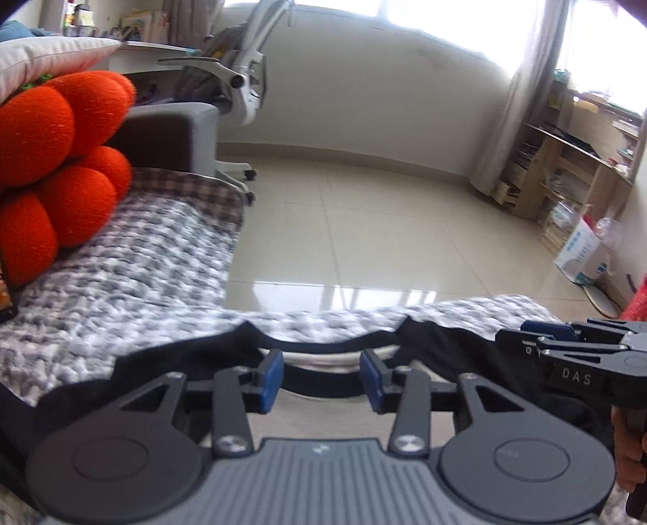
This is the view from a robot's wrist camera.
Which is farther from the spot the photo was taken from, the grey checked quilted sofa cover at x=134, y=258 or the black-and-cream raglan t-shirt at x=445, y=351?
The grey checked quilted sofa cover.
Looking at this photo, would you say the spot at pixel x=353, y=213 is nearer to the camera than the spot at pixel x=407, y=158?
Yes.
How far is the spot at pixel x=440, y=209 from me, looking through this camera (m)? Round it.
1.7 m.
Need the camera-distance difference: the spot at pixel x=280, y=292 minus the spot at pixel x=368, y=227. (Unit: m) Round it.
-0.4 m.
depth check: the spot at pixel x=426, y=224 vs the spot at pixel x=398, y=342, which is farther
The spot at pixel x=426, y=224.
